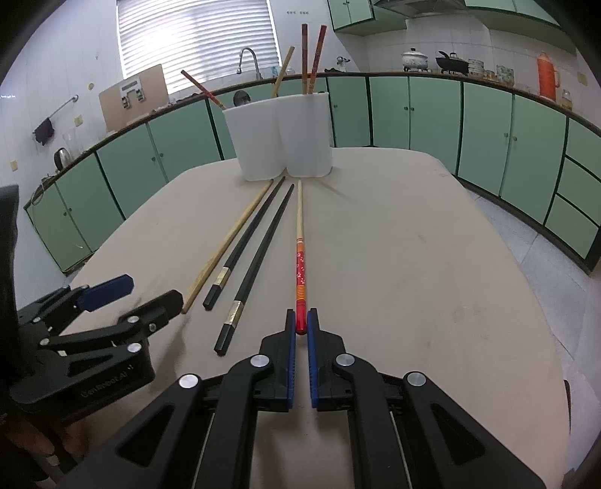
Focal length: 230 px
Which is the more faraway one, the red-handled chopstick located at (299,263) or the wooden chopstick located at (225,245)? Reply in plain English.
Of the red-handled chopstick located at (299,263) and the wooden chopstick located at (225,245), the one sitting further away is the wooden chopstick.
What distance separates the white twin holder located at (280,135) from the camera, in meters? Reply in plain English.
The estimated depth of the white twin holder located at (280,135) from the camera is 0.292 meters.
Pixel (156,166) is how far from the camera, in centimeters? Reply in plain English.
In this image, the depth of pixel (156,166) is roughly 128.3 centimeters.
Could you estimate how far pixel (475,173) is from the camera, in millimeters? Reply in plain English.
Relative to the camera, pixel (475,173) sits at a depth of 1133 millimeters.
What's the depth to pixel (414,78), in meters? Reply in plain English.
Pixel (414,78) lies at roughly 1.150 meters from the camera.
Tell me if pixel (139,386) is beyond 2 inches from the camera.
yes
